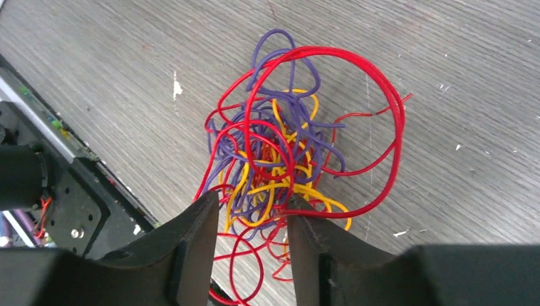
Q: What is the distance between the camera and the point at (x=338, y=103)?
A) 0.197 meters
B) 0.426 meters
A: A)
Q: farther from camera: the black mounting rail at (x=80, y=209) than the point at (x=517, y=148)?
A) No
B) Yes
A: B)
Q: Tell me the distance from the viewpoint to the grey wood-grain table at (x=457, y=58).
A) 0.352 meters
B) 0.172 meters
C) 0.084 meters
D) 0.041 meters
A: B)
